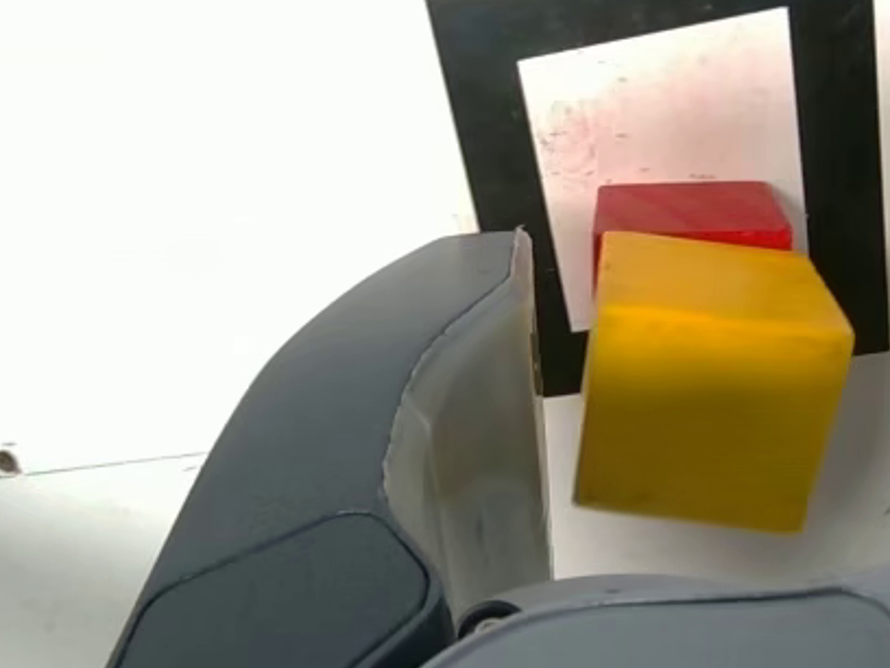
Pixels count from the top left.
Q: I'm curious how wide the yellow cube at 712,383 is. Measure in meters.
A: 0.040 m
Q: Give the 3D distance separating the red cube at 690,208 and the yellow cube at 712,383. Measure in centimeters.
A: 6.1 cm
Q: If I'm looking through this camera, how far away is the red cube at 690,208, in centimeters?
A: 18.6 cm
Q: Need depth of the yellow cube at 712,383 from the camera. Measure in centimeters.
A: 13.6 cm
